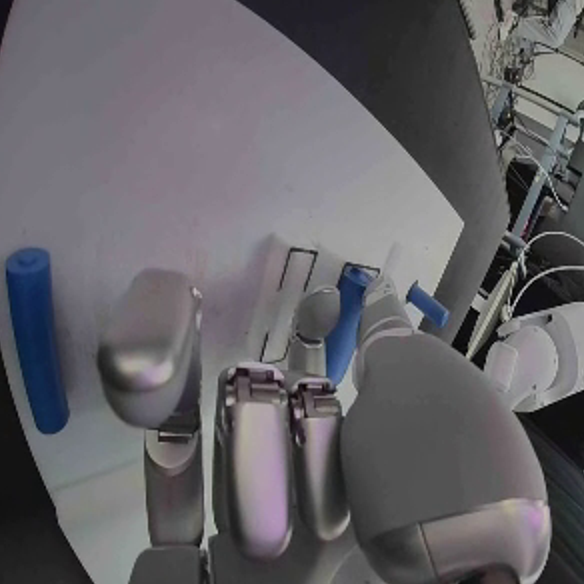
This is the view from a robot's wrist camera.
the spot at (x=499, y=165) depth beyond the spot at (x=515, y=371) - 0.064 meters
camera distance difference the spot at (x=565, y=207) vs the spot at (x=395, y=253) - 0.701 meters
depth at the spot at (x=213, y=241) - 0.113 meters
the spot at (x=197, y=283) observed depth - 0.116 meters
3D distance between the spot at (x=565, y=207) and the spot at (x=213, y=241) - 1.670 meters
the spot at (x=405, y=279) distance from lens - 0.241 meters
